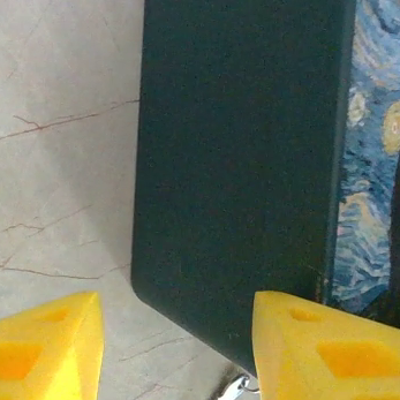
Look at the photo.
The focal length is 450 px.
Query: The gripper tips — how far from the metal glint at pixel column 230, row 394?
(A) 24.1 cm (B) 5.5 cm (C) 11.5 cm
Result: C
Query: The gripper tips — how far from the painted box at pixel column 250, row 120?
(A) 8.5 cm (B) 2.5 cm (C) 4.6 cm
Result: C
